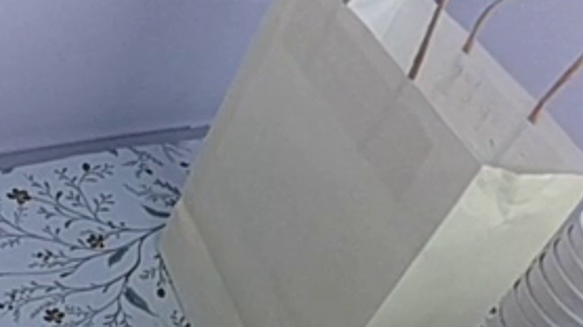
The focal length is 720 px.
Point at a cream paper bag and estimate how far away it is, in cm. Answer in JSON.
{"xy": [376, 189], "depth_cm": 36.4}
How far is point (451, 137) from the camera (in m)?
0.321
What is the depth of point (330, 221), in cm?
39.5
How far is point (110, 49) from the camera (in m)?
0.598
